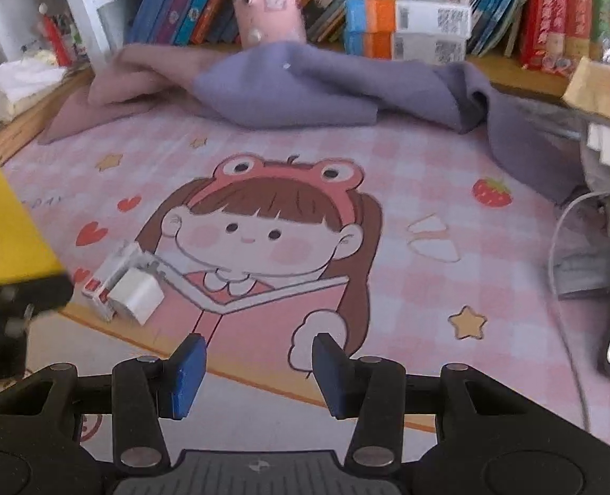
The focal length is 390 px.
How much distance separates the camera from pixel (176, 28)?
0.537 m
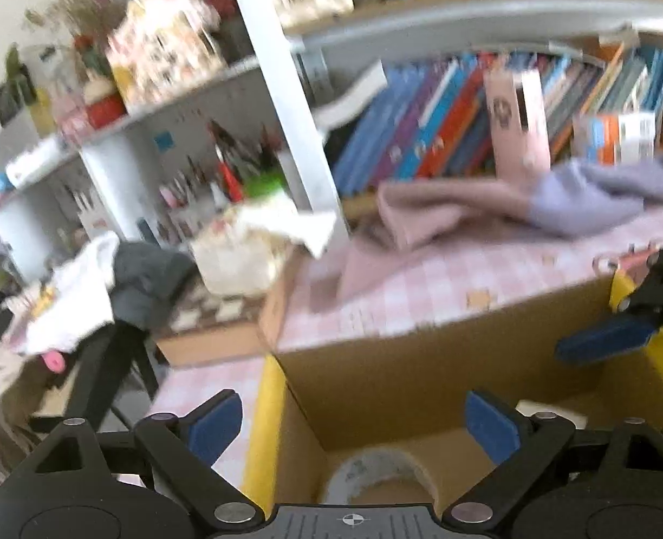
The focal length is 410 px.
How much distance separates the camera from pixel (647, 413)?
0.179 m
